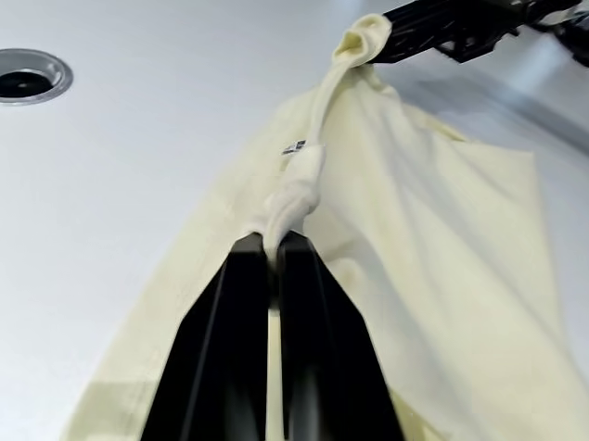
### What distance is point column 13, row 107 from the camera at? Measure in cm. Format: JSON
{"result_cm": 18.2}

### What distance is point column 385, row 155 from the camera at? Measure in cm. Format: JSON
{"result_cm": 20.7}

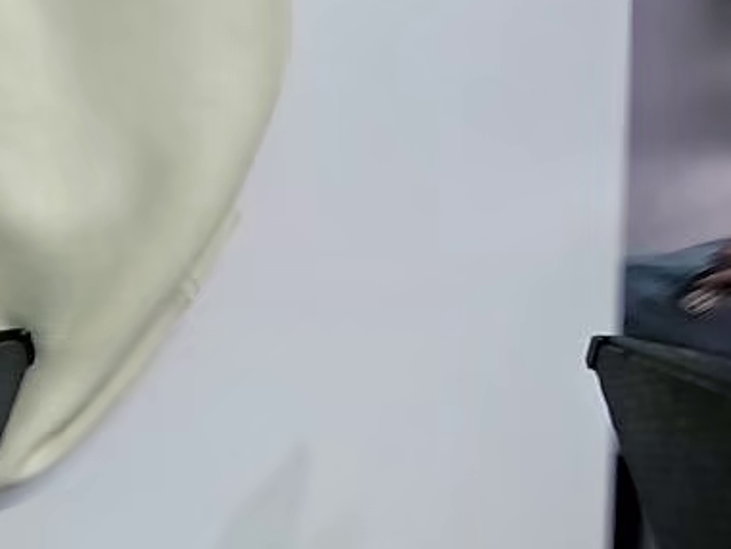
### What distance is point column 361, row 538 from the camera at? Measure in cm. Format: JSON
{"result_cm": 17.3}

### What distance is point column 12, row 532 from the camera at? Measure in cm. Format: JSON
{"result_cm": 9.1}

